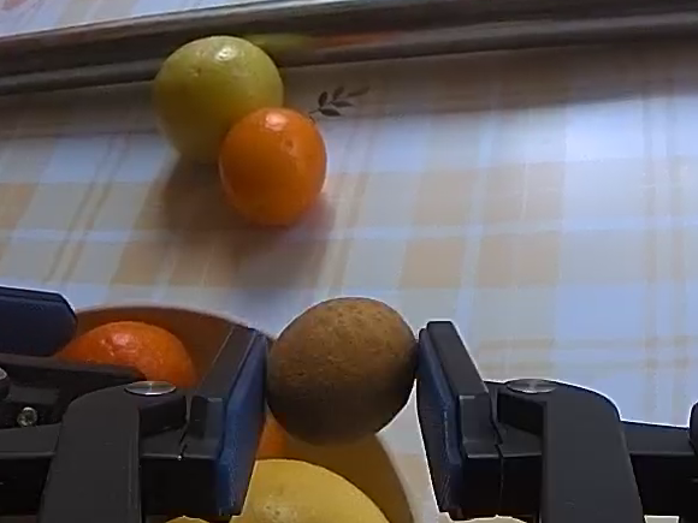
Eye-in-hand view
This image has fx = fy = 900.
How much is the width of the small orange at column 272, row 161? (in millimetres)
About 35 mm.

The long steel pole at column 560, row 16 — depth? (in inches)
About 12.1 in.

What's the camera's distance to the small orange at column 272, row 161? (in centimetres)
28.2 cm from the camera.

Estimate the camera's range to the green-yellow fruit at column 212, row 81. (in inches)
12.1 in from the camera.

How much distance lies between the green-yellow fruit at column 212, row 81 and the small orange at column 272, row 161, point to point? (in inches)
It comes to 1.7 in.

